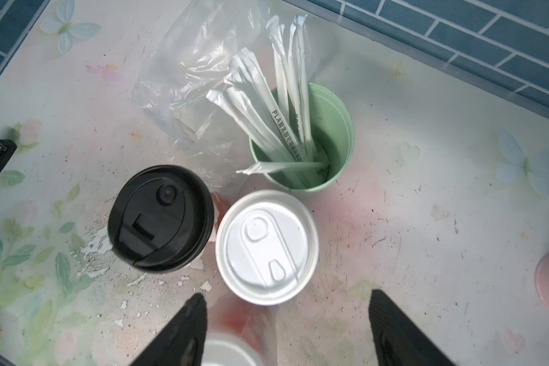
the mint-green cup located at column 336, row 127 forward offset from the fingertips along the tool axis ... 0.210 m
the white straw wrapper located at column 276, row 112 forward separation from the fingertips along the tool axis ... 0.169 m
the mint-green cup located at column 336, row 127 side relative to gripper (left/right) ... right
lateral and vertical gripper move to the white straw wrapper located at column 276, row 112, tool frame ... left 0.008 m and up 0.036 m
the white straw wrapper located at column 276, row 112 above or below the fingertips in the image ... above
